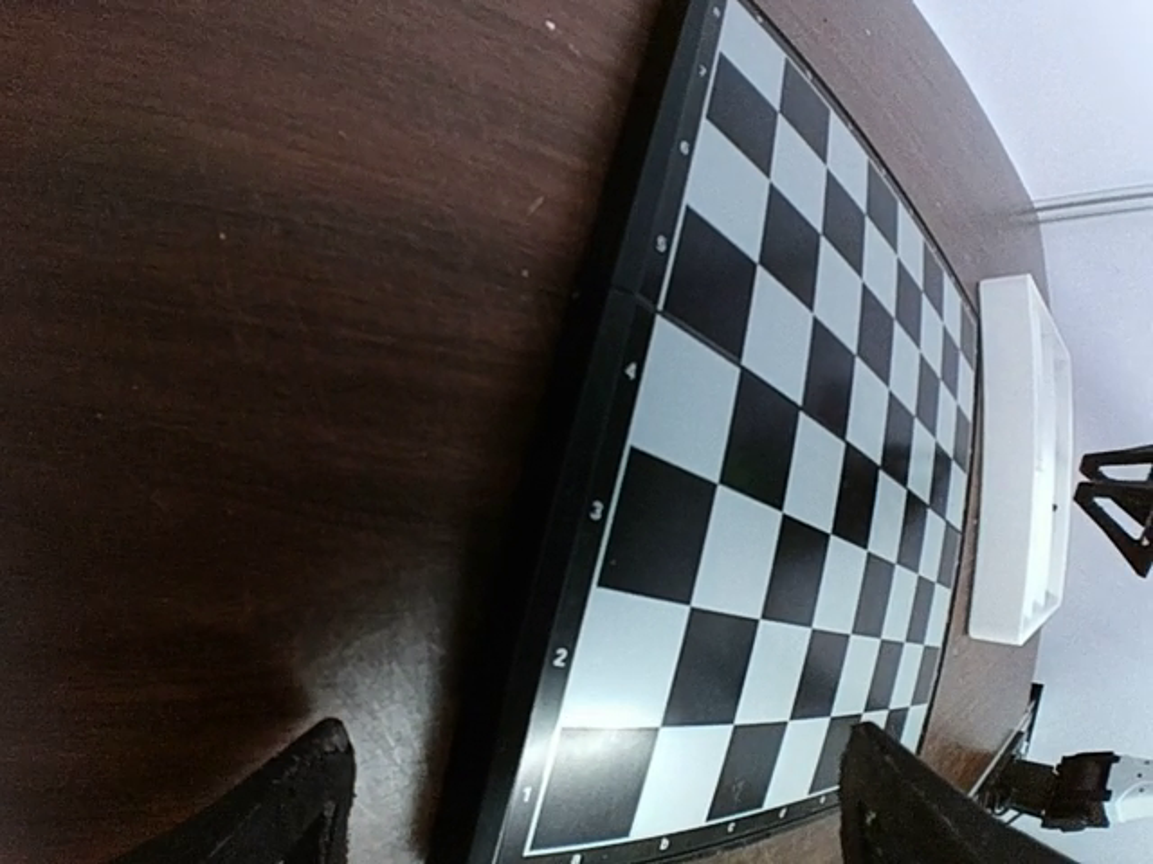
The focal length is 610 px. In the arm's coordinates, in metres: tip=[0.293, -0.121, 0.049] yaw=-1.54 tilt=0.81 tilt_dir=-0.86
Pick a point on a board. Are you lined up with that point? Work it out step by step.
Board: at (743, 585)
Spot straight below the gripper: (511, 713)
Offset right in the image ≈ 0.072 m
Offset up in the image ≈ 0.020 m
Image right, in the arm's axes = (cos(yaw), sin(yaw)) = (cos(-1.54), sin(-1.54)) = (0.031, -1.000)
Image up, in the arm's axes = (-sin(yaw), cos(yaw)) = (1.000, 0.031)
Move = offset right * image right + offset up * image up = 0.072 * (0.031, -1.000) + 0.020 * (1.000, 0.031) = (0.022, -0.071) m
New position = tip + move = (0.293, -0.121) + (0.022, -0.071) = (0.315, -0.192) m
Distance to move = sqrt(0.022^2 + (-0.071)^2) = 0.074 m
Lined up (within 0.02 m)? 0.074 >= 0.02, so no
